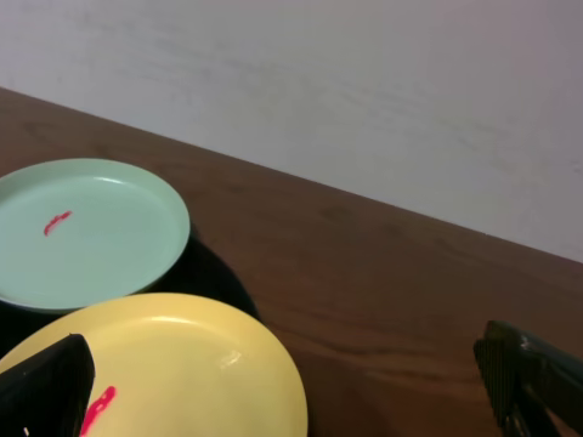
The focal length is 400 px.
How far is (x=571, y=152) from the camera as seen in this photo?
1.759ft

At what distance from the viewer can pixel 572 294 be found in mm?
523

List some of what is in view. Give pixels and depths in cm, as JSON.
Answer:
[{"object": "back mint plate", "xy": [69, 234], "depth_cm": 33.7}, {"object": "white wall", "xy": [375, 85], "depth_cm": 53.9}]

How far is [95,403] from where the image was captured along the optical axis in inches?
8.94

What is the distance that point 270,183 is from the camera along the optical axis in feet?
1.872

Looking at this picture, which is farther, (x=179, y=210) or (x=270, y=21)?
(x=270, y=21)

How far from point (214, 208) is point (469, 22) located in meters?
0.387

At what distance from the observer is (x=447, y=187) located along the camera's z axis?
22.99 inches

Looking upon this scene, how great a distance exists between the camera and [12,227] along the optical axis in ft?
1.064

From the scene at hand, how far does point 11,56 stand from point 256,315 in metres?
0.600

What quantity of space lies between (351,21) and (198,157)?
28.3 cm

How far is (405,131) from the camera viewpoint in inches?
22.00

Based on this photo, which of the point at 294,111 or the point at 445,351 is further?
the point at 294,111

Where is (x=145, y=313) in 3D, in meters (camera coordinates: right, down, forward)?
(-0.106, 0.069, 0.281)

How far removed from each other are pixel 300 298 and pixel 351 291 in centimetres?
6.0

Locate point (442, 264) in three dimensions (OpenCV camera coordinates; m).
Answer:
(0.190, 0.057, 0.503)

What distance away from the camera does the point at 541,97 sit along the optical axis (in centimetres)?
51.3

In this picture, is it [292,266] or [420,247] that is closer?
[292,266]
